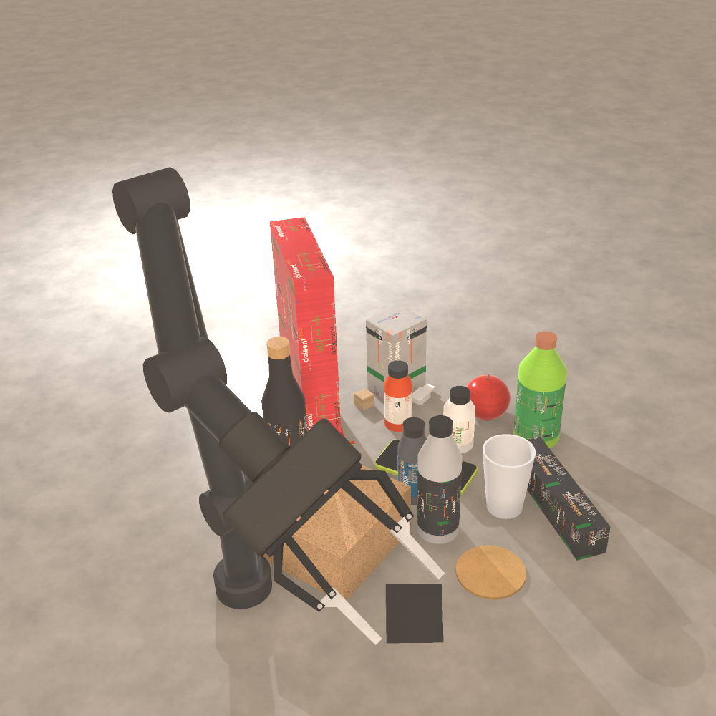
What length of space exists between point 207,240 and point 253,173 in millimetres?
389

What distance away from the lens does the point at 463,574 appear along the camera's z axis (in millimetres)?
1147

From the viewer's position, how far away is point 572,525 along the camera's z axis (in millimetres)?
1159

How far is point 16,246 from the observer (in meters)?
1.99

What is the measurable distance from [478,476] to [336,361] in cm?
26.6

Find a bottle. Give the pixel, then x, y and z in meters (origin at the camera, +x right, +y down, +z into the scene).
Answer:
[439, 483], at (0.102, 0.158, 1.141)

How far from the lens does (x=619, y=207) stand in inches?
81.55

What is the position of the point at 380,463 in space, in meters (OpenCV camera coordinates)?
(0.033, 0.155, 1.327)

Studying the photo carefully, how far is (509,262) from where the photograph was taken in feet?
6.11

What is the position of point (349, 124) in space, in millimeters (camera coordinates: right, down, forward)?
(-26, -671, 2598)

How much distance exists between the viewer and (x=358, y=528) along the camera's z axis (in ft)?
3.66

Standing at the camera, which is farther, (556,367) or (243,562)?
(556,367)

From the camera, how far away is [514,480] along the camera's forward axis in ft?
3.89

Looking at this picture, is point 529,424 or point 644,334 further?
point 644,334

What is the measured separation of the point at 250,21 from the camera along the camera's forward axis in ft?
12.07

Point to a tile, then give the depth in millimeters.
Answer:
[414, 613], 804 millimeters

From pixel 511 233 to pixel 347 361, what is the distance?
60.5cm

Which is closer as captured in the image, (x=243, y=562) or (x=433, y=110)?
(x=243, y=562)

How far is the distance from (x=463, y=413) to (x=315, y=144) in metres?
1.36
